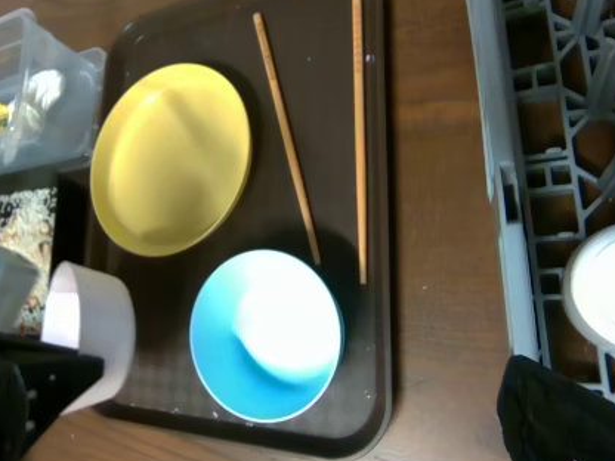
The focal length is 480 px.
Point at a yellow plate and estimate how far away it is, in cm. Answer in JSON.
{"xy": [173, 144], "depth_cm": 46.1}
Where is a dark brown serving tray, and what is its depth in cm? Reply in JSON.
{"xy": [200, 33], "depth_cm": 47.1}
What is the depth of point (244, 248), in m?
0.408
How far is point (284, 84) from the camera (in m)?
0.414
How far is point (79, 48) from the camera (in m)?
0.562
